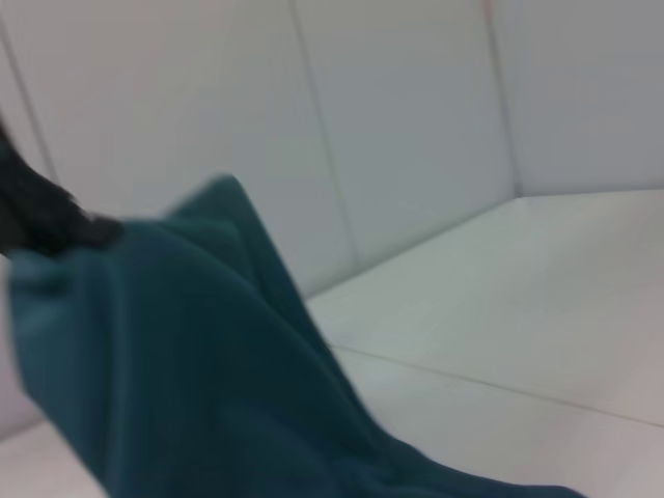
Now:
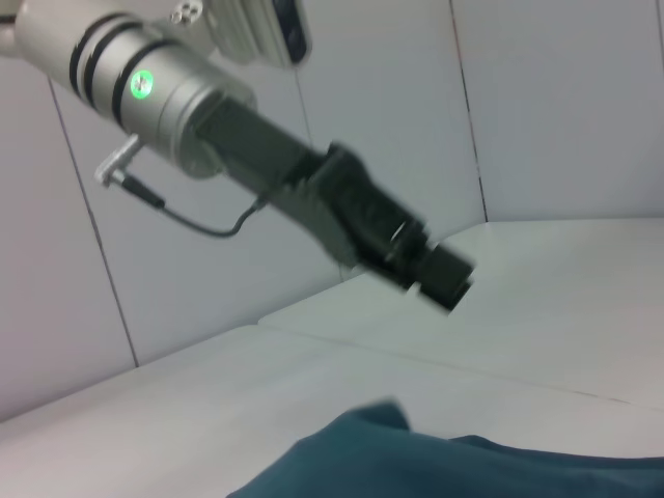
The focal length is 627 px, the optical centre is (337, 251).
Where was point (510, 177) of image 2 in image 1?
[545, 148]
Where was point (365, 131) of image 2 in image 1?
[380, 103]
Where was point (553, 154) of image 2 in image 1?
[595, 119]
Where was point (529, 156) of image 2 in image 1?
[567, 122]
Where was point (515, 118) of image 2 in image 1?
[549, 81]
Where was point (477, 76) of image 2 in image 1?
[504, 35]
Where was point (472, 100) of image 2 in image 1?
[499, 62]
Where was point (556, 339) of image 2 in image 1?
[626, 349]
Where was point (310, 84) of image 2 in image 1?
[316, 52]
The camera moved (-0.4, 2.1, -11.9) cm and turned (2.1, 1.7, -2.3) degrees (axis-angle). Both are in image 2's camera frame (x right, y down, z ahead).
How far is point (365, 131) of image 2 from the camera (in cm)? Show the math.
Same point in image 1: (380, 103)
Lens distortion: small
Corrected for the turn = (380, 103) rotated by (-2.1, -1.7, 2.3) degrees = (366, 129)
Disparity in y = 129 - 131 = -2 px, too small to triangulate
Depth ~ 117.1 cm
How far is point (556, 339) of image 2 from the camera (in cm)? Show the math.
Same point in image 1: (626, 349)
Lens distortion: small
Corrected for the turn = (626, 349) rotated by (-2.1, -1.7, 2.3) degrees = (601, 382)
Disparity in x = 601 - 556 = 45 px
Pixels from centre = 601 - 337 = 264 px
Depth = (focal length * move right - pixels from centre * move ahead) / disparity = (627 * (-0.4) - 264 * (-11.9)) / 45 = (-250.8 - (-3141.6)) / 45 = 2890.8 / 45 = 64.2 cm
